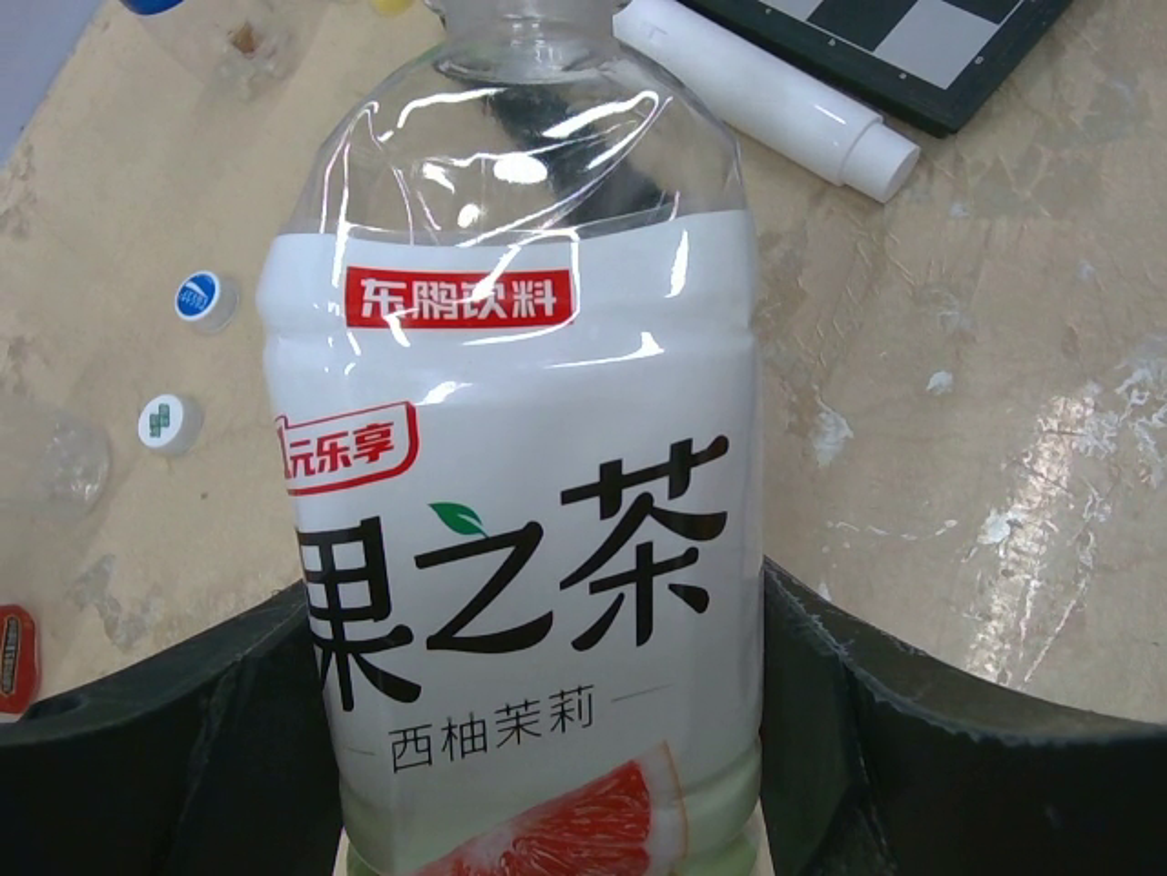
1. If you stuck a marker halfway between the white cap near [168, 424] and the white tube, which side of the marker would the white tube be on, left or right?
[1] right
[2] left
[1] right
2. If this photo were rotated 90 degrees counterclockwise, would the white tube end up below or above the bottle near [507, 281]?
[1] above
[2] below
[1] above
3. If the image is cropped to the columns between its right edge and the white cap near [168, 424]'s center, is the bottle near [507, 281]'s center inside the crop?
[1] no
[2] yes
[2] yes
